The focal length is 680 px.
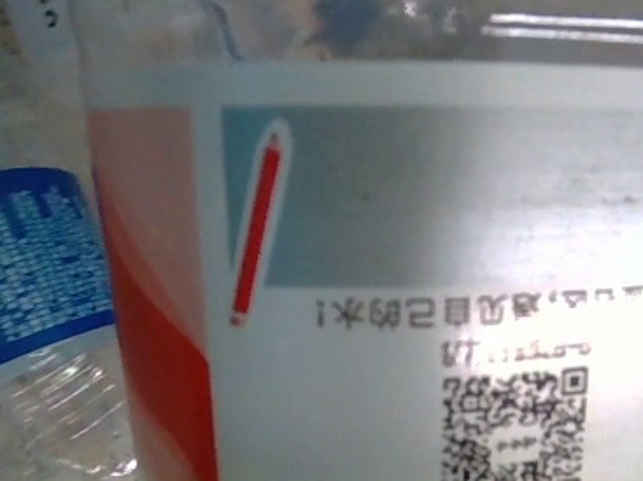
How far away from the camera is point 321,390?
4.6cm

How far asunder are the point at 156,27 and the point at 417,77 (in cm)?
1.9

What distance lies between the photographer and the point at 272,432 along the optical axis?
47mm

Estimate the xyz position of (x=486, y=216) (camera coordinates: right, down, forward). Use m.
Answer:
(0.011, -0.002, 0.045)

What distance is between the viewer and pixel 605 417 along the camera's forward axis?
0.156ft

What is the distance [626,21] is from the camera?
4.6 cm

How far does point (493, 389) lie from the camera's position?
1.80 inches

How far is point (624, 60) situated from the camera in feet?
0.149

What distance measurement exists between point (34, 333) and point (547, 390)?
5.25 inches

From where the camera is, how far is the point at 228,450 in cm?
4.9

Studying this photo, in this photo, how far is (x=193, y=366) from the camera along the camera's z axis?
0.162 feet

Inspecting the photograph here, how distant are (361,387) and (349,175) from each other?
14 mm

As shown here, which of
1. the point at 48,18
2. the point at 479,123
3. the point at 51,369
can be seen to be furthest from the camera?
the point at 48,18

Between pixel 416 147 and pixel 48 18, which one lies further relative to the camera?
pixel 48 18

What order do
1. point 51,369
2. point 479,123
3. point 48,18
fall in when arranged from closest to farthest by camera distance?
point 479,123, point 51,369, point 48,18

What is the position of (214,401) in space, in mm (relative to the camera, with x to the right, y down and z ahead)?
(-8, 12, 49)

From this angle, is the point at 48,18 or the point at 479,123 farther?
the point at 48,18

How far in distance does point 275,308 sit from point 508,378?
17 mm

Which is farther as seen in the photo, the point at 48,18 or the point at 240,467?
the point at 48,18

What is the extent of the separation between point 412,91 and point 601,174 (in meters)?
0.014

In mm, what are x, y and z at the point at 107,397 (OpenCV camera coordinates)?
(-50, 37, 163)

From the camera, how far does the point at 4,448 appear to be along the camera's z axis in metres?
0.175

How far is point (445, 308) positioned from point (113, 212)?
0.084ft
